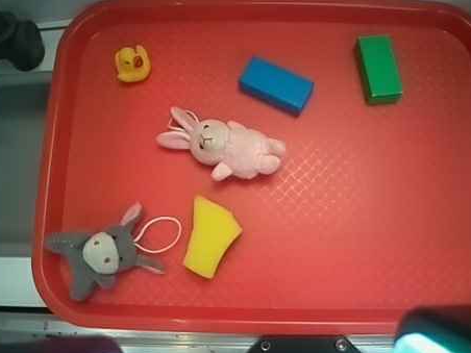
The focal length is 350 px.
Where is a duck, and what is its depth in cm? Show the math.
Position in the image: (131, 65)
Edges: (130, 47), (136, 82)
Span in the image = sqrt((136 - 130)**2 + (82 - 47)**2) = 36 px
Physical span ~ 3.1 cm
Distance from the camera = focal length * physical span / span in the image = 350 * 3.1 / 36 = 30.1 cm
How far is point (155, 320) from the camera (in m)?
0.265
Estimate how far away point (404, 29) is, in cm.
30.9
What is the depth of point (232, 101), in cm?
29.8
